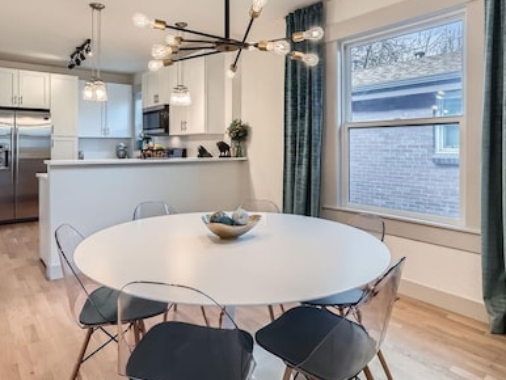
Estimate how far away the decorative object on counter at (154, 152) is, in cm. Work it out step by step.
Edge pixels: (140, 152), (168, 152)
Physical size ≈ 35.6 cm
Size in pixels = 168 - 140 = 28 px
Focal length ≈ 370 px
Depth = focal length * physical size / size in pixels = 370 * 35.6 / 28 = 470.4 cm
